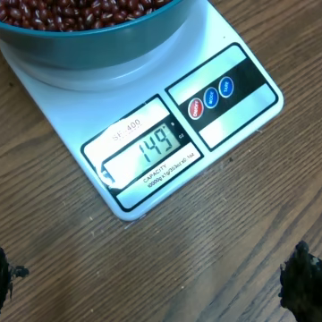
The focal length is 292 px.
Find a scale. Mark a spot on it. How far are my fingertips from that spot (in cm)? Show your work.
Where the fingertips would meet: pixel (149, 265), depth ~ 9.5 cm
Scale: pixel (241, 99), depth ~ 21.3 cm
Ahead = object depth - fingertip depth = 21.3 - 9.5 = 11.8 cm
Right of the fingertips ~ 6.6 cm
Down from the fingertips ~ -7.9 cm
Distance = sqrt(ahead**2 + right**2 + down**2) = sqrt(11.8**2 + 6.6**2 + (-7.9)**2) = 15.7 cm
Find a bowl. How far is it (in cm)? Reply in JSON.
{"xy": [89, 45], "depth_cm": 13.7}
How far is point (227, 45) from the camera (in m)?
0.217
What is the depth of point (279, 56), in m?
0.240
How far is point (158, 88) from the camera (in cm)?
20.8
